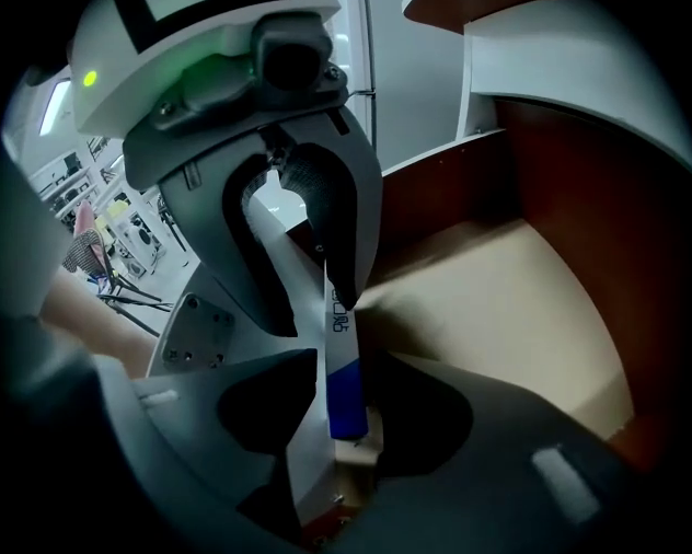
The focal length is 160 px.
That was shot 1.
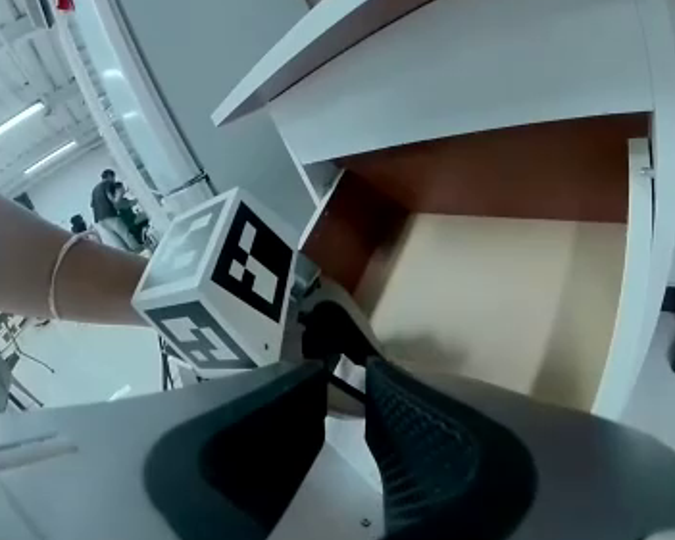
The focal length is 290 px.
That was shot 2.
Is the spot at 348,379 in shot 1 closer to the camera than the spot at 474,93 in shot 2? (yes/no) Yes
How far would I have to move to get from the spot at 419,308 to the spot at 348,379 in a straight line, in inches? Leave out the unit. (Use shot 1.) 4.6
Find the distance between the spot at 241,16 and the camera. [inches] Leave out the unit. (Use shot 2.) 20.8
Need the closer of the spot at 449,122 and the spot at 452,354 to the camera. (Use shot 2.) spot at 449,122
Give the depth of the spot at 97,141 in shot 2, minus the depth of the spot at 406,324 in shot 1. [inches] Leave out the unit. 161.1
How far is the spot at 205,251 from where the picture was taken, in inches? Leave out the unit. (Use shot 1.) 2.8
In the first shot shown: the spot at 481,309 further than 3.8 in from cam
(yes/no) Yes
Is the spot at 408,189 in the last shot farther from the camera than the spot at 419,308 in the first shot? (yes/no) Yes
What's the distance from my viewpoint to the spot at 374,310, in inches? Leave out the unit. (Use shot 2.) 13.4
